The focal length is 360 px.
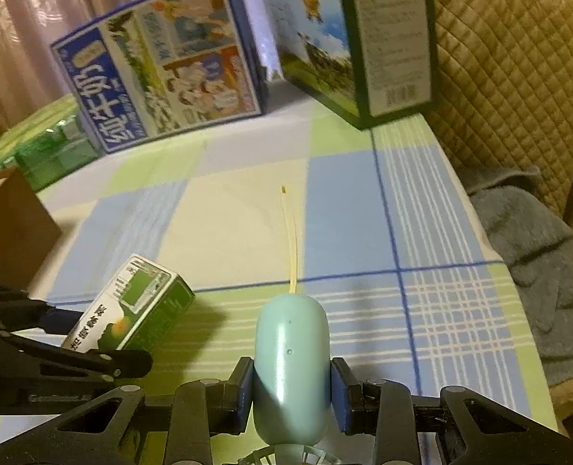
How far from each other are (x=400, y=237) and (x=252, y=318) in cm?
14.0

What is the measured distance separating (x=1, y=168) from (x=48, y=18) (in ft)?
3.919

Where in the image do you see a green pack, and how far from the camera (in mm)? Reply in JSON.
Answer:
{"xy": [42, 149], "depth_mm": 493}

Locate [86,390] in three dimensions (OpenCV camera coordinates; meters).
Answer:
(-0.096, 0.071, 0.138)

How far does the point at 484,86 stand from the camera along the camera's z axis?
51.9cm

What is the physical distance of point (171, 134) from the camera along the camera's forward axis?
0.528 m

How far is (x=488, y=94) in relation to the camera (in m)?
0.527

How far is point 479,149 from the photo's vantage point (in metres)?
0.590

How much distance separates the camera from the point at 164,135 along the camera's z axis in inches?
20.79

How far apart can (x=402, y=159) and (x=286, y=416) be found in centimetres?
32.4

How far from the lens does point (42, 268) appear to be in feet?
1.239

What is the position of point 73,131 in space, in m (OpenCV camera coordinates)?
(-0.349, -0.178, 0.502)

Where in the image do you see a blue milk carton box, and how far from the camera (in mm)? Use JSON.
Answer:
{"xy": [167, 72], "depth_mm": 453}

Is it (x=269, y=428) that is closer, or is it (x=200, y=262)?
(x=269, y=428)

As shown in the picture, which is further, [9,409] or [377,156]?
[377,156]

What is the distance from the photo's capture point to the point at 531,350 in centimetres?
19.5

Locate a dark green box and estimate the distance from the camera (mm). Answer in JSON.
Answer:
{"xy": [369, 38], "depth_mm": 345}

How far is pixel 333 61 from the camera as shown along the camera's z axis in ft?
1.307

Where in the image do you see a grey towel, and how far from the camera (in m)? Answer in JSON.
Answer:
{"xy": [533, 245], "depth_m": 0.489}

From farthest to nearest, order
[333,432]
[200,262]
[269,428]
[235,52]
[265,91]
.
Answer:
[265,91], [235,52], [200,262], [333,432], [269,428]

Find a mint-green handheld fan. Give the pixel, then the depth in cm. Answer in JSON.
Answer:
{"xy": [289, 365], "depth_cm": 11.9}

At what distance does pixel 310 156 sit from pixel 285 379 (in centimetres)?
32.2
